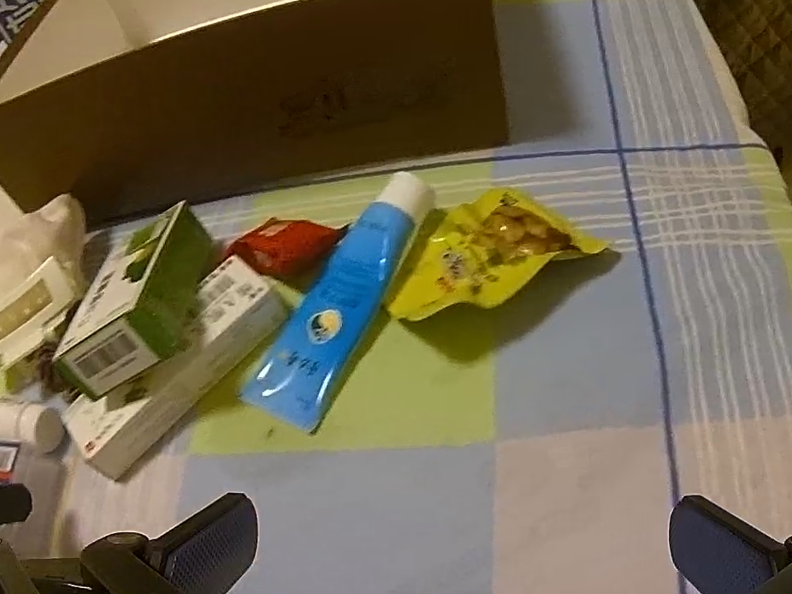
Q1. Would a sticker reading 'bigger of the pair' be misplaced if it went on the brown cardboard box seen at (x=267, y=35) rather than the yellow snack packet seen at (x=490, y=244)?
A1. no

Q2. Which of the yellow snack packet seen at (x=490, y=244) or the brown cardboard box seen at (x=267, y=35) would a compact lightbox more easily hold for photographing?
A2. the yellow snack packet

